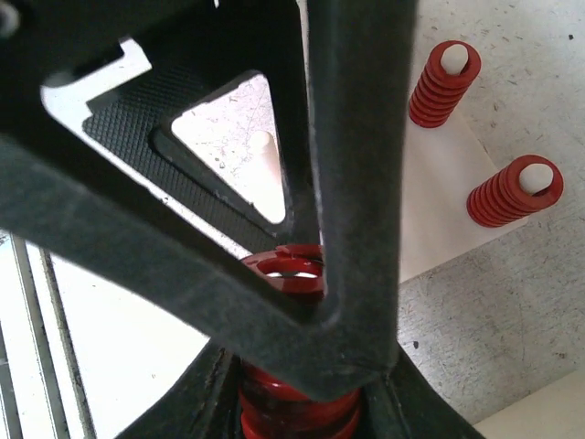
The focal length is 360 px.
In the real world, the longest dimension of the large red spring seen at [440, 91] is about 5.8cm.
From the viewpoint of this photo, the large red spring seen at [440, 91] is 21.0cm away.
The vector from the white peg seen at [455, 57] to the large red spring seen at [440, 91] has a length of 2.0cm.
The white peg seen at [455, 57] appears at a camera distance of 19.7cm.
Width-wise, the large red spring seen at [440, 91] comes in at 2.8cm.
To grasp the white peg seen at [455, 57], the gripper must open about 1.4cm.
